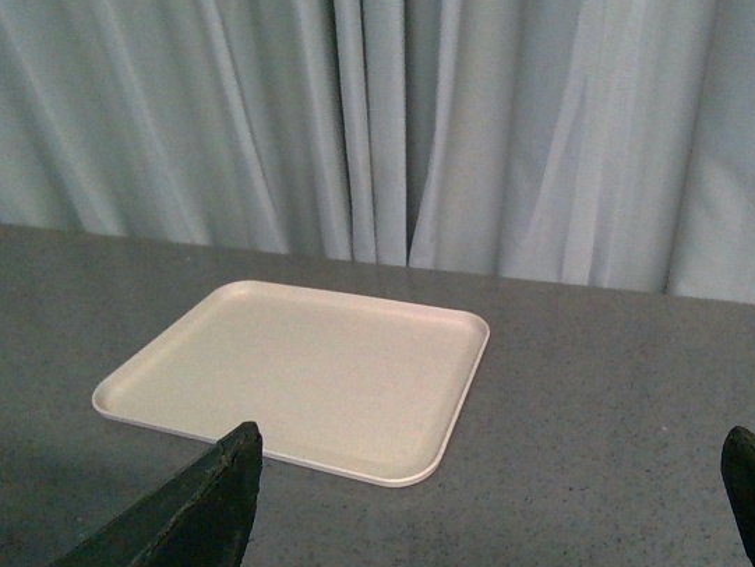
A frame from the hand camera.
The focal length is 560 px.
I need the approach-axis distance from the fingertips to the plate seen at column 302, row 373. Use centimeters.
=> About 33.8 cm.
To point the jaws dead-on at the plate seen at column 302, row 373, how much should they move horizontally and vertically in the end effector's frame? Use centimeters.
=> Left 14.2 cm and down 23.0 cm.
